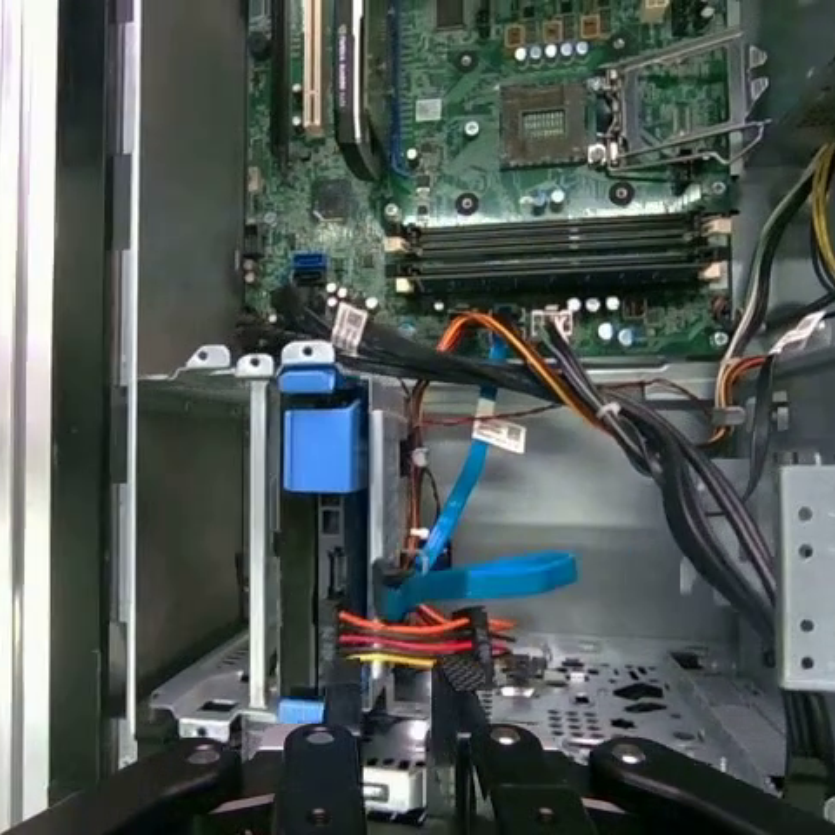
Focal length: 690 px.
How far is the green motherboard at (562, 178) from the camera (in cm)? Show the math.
Physical span ≈ 24.5 cm
Endpoints: (248, 175), (734, 180)
Apparent span = √((734 − 248)² + (180 − 175)²) = 486 px
Distance = focal length × physical span / apparent span = 690 × 24.5 / 486 = 34.8 cm
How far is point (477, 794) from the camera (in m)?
0.103
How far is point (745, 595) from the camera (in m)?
0.221
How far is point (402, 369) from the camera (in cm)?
29.9
